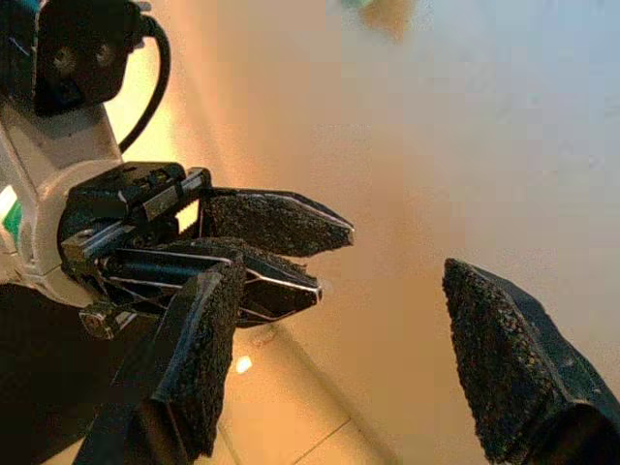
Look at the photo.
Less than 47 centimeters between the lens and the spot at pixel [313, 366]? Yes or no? No.
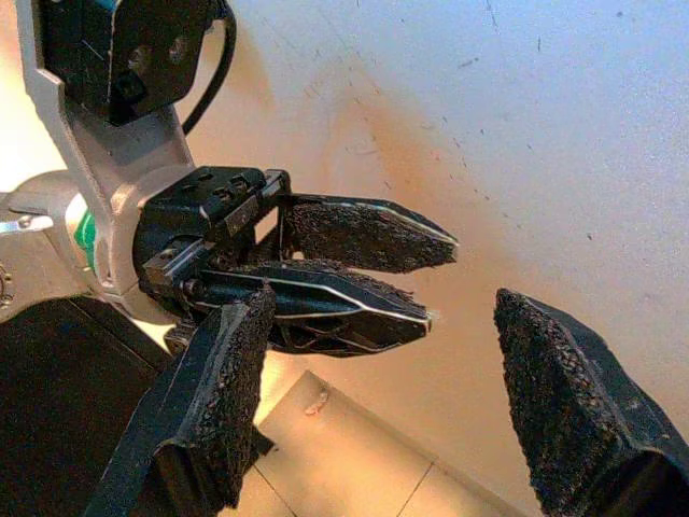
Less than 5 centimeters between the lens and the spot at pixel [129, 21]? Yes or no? No.
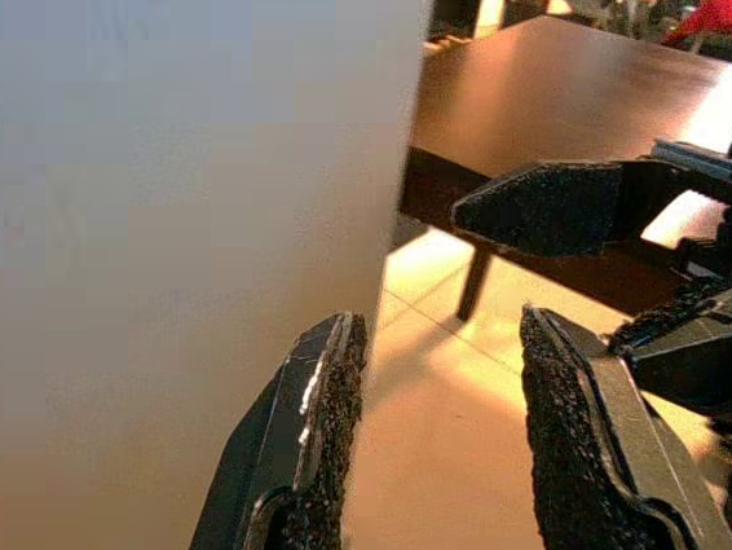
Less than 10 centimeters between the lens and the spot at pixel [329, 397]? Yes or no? Yes.
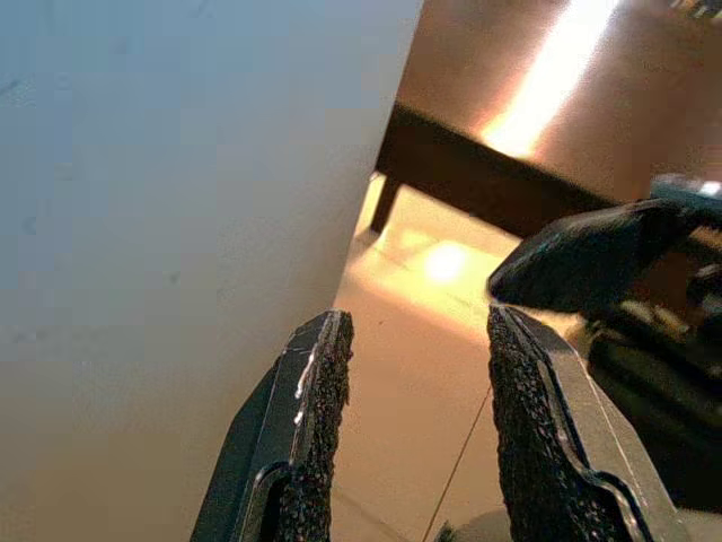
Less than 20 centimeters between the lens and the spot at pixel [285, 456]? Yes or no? Yes.
